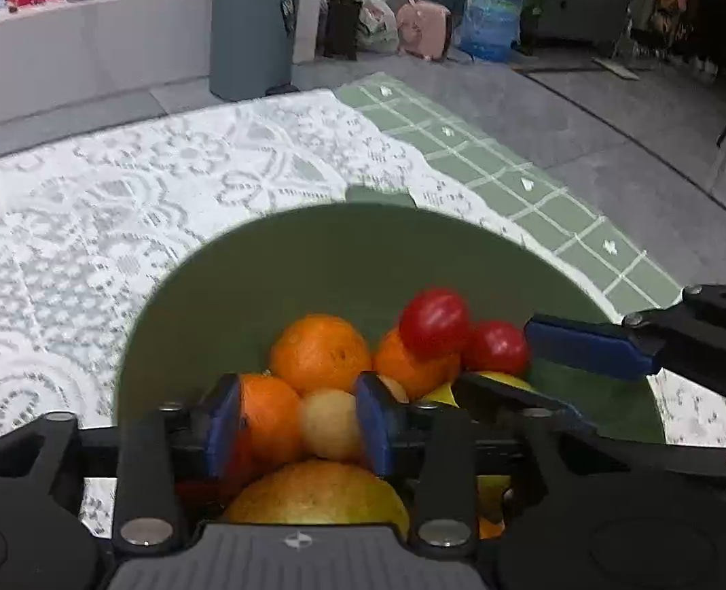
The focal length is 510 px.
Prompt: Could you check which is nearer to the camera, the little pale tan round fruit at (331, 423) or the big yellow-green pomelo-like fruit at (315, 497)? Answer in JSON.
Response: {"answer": "big yellow-green pomelo-like fruit"}

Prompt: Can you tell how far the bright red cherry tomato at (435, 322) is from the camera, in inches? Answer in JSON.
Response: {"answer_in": 7.7}

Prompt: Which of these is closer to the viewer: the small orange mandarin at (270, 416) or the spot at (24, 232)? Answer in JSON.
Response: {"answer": "small orange mandarin at (270, 416)"}

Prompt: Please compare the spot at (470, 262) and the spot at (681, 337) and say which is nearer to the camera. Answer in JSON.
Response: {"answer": "spot at (681, 337)"}

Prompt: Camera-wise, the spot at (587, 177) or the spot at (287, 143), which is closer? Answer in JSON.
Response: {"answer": "spot at (287, 143)"}

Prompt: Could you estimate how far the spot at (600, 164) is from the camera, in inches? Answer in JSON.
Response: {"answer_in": 60.3}

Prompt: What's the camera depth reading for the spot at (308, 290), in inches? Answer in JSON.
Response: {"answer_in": 9.0}

